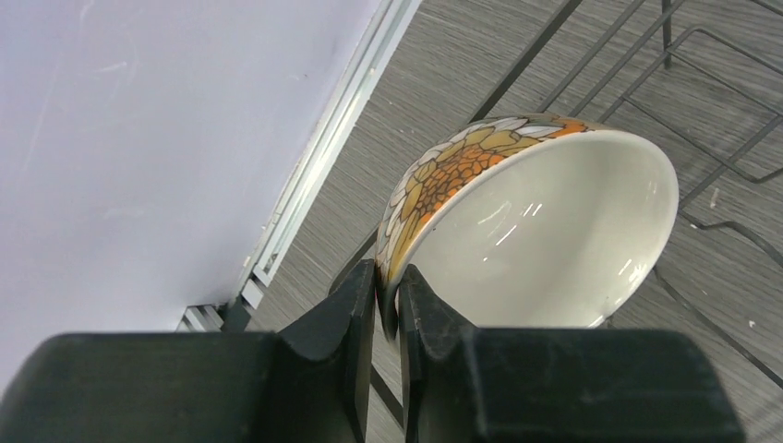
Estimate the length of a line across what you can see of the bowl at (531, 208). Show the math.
True size ≈ 10.9 cm
Edge pixels: (379, 233), (675, 212)
Apparent size = √((675 - 379)² + (233 - 212)²) = 297 px
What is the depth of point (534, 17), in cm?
27.1
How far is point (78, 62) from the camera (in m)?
0.247
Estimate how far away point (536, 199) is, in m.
0.169
